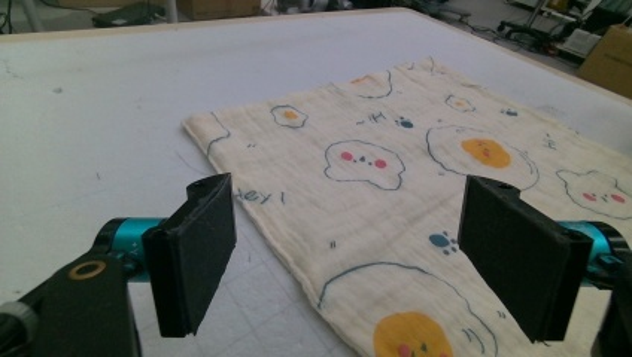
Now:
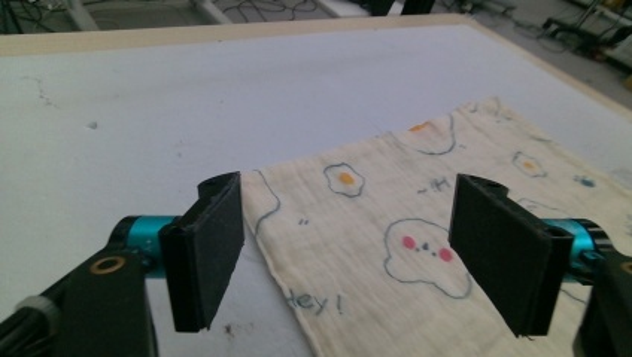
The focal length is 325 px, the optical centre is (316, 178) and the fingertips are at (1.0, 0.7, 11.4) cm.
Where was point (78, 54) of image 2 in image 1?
[42, 44]
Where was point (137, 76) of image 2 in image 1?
[99, 56]
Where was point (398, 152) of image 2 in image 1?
[339, 97]
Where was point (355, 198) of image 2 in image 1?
[298, 128]
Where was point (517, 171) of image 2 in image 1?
[449, 108]
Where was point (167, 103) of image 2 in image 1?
[127, 73]
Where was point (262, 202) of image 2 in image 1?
[214, 131]
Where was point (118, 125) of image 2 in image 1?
[81, 90]
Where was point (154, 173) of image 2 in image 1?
[116, 120]
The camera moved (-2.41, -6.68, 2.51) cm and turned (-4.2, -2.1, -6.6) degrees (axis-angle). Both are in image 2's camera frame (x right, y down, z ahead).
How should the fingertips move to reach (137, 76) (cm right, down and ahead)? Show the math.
Match in image 1: (99, 56)
Lens distortion: small
Without the rotation = (99, 56) rotated by (4.2, 2.1, 6.6) degrees = (126, 7)
Parallax in y = 7 - 76 = -69 px
Pixels from centre = 7 - 178 = -171 px
Depth = (focal length * move down - pixels from centre * move ahead) / parallax = (325 * (-6.68) - (-171) * 2.51) / (-69) = (-2171 - (-429.21)) / (-69) = -1741.79 / (-69) = 25.2 cm
Right of the camera ≈ -14.0 cm
Down from the camera ≈ -8.0 cm
From the fingertips = (right, down, depth) - fingertips = (-14.0, -8.0, 25.2) - (1.0, 0.7, 11.4) = (-15.0, -8.7, 13.8) cm
Between the fingers? no
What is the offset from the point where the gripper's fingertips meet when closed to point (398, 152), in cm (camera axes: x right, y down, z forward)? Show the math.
Match in image 1: (339, 97)
Lens distortion: small
Without the rotation = (339, 97) rotated by (4.2, 2.1, 6.6) degrees = (362, 75)
Parallax in y = 75 - 152 = -77 px
Pixels from centre = 75 - 178 = -103 px
Depth = (focal length * move down - pixels from centre * move ahead) / parallax = (325 * (-6.68) - (-103) * 2.51) / (-77) = (-2171 - (-258.53)) / (-77) = -1912.47 / (-77) = 24.8 cm
Right of the camera = (x - centre x) * depth / focal length = (398 - 316) * 24.8 / 325 = 6.3 cm
Down from the camera = (y - centre y) * depth / focal length = (152 - 178) * 24.8 / 325 = -2.0 cm
From the fingertips = (right, down, depth) - fingertips = (6.3, -2.0, 24.8) - (1.0, 0.7, 11.4) = (5.3, -2.7, 13.4) cm
Between the fingers? no
